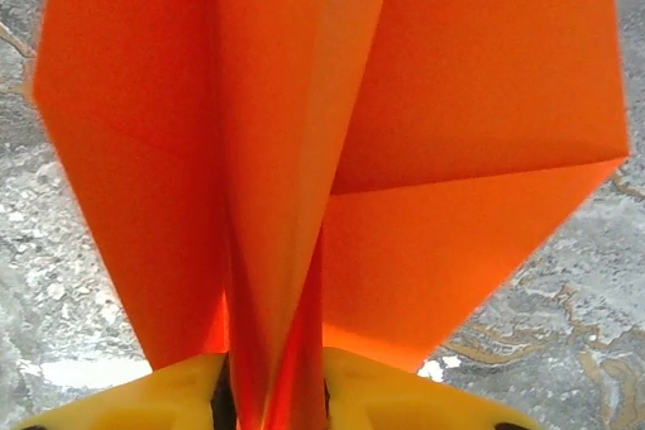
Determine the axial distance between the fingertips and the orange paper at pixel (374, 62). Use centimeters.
1.6 centimeters

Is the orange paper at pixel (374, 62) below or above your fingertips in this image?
Above

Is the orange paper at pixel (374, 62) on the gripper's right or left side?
Right

